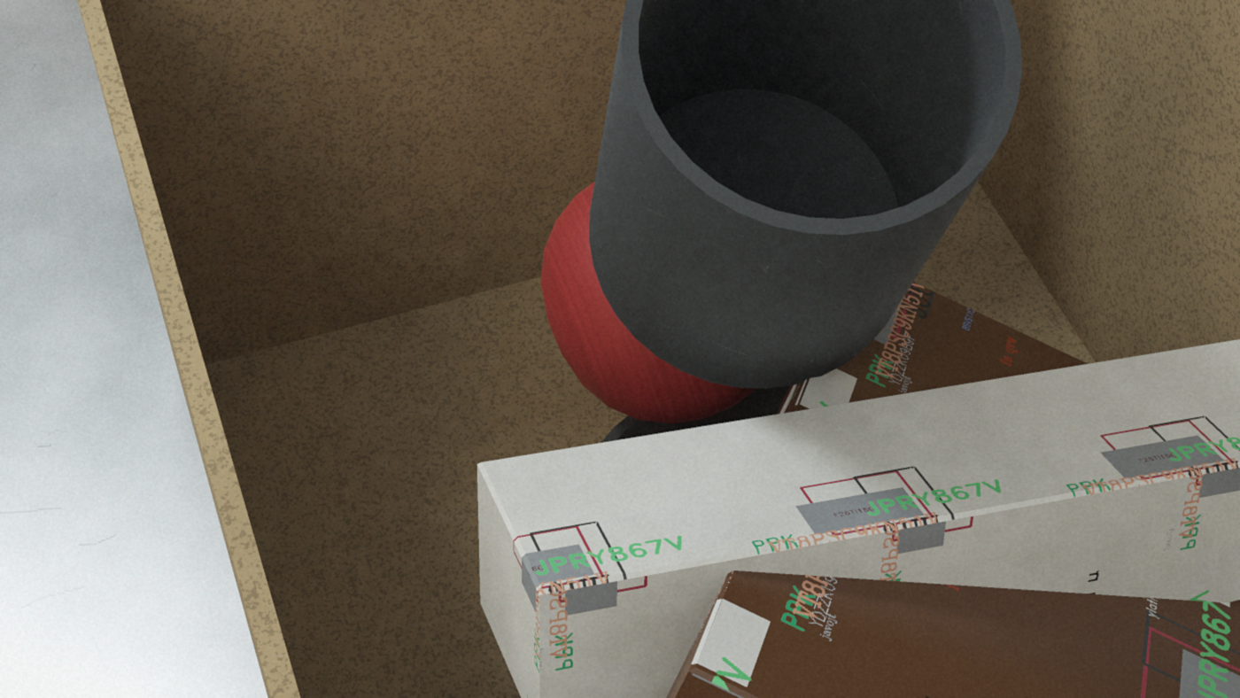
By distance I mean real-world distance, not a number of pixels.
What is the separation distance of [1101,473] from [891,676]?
0.067 meters

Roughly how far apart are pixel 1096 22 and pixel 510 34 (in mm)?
157

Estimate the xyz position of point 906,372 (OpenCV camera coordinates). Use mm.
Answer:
(65, 5, 461)

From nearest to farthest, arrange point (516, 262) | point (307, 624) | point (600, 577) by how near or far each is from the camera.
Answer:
point (600, 577) < point (307, 624) < point (516, 262)

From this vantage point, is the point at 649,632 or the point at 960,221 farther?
the point at 960,221

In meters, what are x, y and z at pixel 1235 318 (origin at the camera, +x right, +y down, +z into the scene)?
(0.156, -0.008, 0.514)

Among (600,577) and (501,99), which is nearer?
(600,577)

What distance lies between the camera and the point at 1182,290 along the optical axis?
53.7 cm

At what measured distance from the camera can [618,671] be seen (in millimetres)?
388

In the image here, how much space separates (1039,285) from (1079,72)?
8.1 centimetres

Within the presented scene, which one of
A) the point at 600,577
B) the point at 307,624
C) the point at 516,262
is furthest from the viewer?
the point at 516,262

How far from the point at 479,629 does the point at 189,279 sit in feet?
0.424

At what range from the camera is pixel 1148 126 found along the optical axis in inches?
20.92

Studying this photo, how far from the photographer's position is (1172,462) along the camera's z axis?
0.413 metres

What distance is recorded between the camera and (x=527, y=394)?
1.942 feet

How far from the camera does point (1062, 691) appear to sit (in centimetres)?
39.0

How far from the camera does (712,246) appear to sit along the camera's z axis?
376 mm

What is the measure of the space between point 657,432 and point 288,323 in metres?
0.127

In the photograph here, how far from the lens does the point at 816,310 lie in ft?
1.301

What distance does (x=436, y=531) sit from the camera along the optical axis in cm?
56.1

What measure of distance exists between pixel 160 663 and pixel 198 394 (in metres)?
0.181

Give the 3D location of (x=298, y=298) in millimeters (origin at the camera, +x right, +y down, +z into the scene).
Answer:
(-93, -15, 592)
